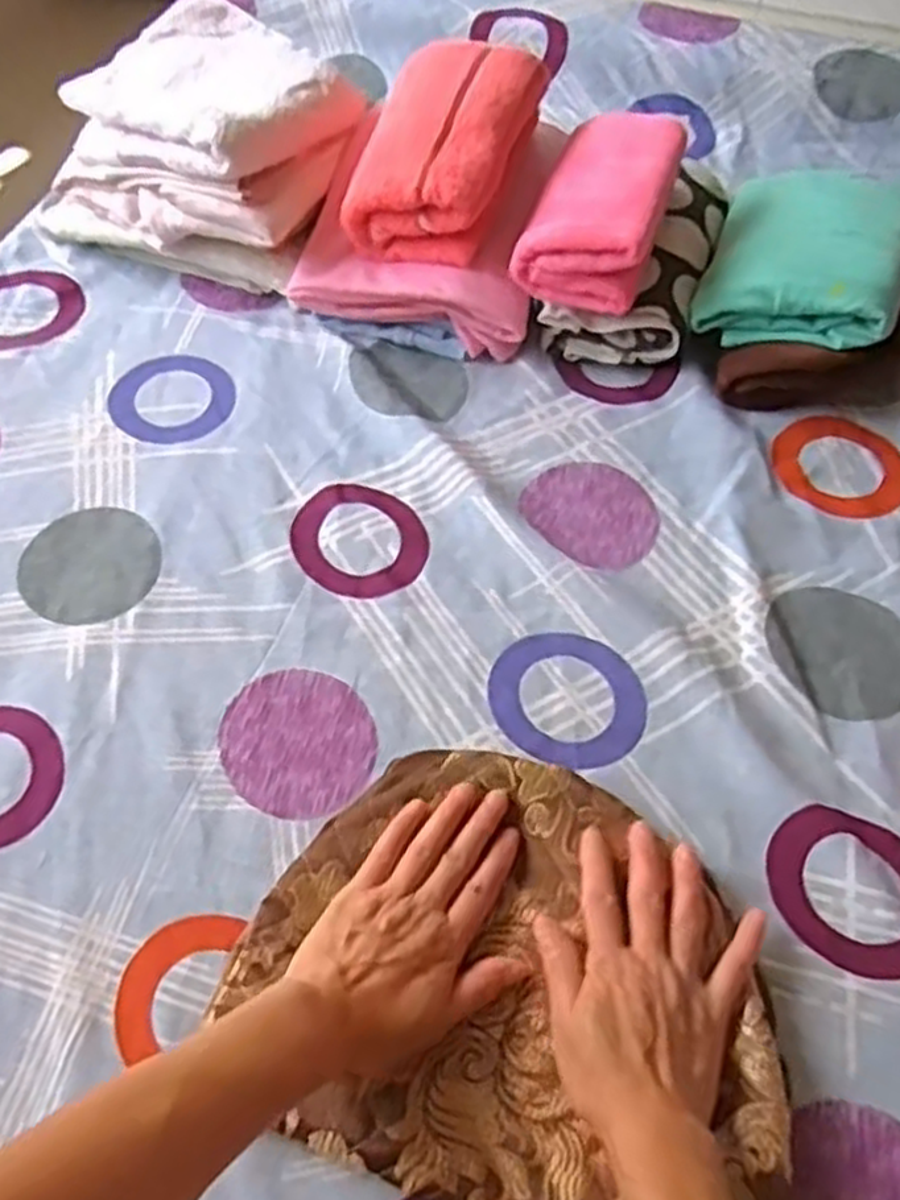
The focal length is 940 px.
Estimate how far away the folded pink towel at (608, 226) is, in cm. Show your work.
Endpoints: (631, 112), (562, 306)
Real size ≈ 15.5 cm
Size in pixels = √((631 - 562)² + (306 - 112)²) = 206 px
Depth = focal length × real size / size in pixels = 940 × 15.5 / 206 = 70.7 cm
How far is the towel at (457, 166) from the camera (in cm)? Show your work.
Endpoints: (489, 44), (390, 261)
Real size ≈ 18.4 cm
Size in pixels = √((489 - 390)² + (261 - 44)²) = 239 px
Depth = focal length × real size / size in pixels = 940 × 18.4 / 239 = 72.4 cm
